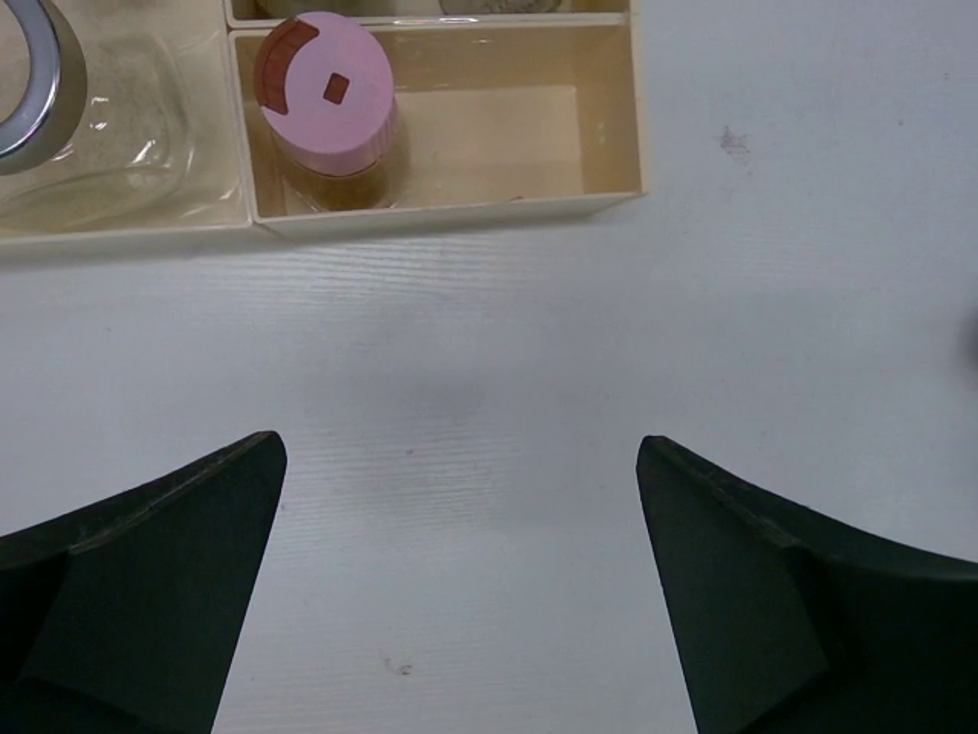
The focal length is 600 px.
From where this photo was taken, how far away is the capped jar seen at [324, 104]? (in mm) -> 199 mm
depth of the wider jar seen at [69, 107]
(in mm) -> 197 mm
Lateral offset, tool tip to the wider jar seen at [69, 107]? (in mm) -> 133 mm left
